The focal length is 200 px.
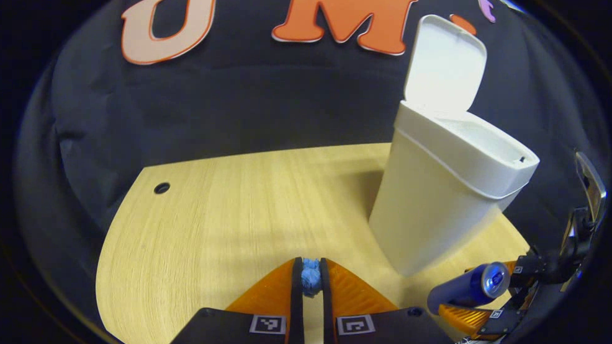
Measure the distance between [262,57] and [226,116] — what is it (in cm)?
14.9

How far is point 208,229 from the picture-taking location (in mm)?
290

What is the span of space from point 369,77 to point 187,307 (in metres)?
0.582

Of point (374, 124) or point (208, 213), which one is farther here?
point (374, 124)

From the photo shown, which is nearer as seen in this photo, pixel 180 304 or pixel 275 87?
pixel 180 304

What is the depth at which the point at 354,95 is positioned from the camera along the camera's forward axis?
408 mm

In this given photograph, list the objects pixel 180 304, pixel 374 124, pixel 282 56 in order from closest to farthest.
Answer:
pixel 180 304, pixel 282 56, pixel 374 124

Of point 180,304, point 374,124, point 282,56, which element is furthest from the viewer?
point 374,124

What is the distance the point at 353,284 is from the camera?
3.68 inches

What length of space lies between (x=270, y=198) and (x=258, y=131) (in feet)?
0.553

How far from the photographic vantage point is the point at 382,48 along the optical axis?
333 mm

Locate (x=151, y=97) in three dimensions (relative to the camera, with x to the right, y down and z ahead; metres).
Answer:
(-0.311, -0.174, 0.282)

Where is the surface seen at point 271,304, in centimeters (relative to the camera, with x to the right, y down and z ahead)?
(-1.7, 7.1, 7.3)

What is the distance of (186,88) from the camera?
0.301 meters

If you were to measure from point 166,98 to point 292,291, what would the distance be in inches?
16.41

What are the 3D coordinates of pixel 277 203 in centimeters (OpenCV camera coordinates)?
(-5.1, 6.4, 35.0)

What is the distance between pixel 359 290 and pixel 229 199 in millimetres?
316

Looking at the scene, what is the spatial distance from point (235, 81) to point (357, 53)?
0.835 ft

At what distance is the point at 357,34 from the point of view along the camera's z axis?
301 millimetres

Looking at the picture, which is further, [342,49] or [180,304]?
[342,49]

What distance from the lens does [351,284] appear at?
0.093m

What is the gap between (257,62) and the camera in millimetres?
306

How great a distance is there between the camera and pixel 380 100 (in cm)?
43.4
